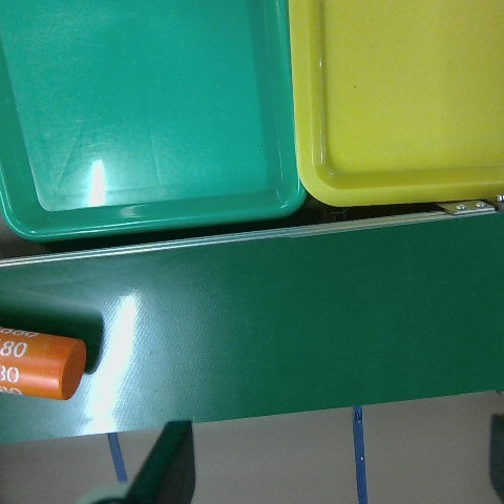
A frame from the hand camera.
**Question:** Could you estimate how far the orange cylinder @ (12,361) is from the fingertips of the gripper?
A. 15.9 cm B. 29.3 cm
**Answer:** B

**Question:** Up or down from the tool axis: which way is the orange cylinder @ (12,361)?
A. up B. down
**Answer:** B

